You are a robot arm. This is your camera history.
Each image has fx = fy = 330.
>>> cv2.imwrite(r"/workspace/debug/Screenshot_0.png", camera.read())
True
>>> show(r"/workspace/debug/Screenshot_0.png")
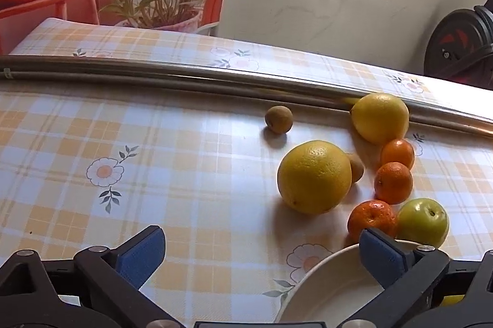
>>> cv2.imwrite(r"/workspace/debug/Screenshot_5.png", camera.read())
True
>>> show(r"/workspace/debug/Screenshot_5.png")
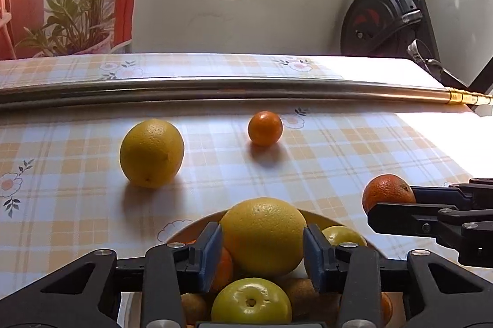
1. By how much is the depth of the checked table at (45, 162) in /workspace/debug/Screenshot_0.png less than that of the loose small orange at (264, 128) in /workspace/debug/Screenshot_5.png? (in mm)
98 mm.
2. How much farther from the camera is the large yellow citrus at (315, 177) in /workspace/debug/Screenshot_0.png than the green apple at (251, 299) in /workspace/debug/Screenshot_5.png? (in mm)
57 mm.
